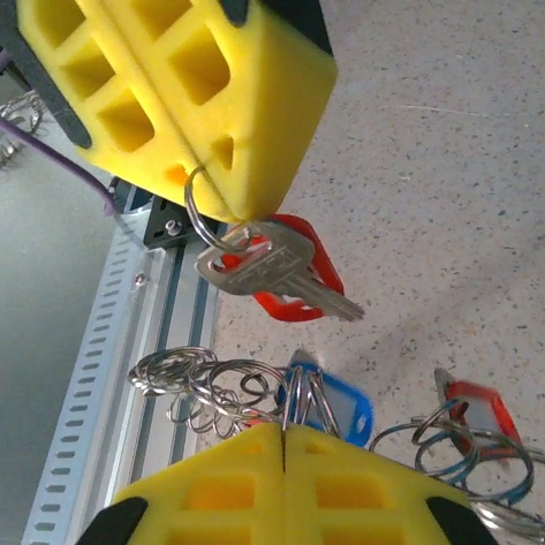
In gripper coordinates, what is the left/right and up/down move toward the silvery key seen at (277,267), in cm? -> The in-plane displacement from the gripper axis to the silvery key seen at (277,267) amounts to 0.2 cm to the left and 3.2 cm up.
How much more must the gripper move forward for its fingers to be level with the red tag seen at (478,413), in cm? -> Roughly 9.4 cm ahead of the tips.
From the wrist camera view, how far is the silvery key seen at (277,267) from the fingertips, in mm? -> The silvery key seen at (277,267) is 38 mm away.
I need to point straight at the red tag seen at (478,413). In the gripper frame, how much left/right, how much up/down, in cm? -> To center the red tag seen at (478,413) on the tool axis, the gripper moves 9.2 cm to the right and 7.7 cm down.
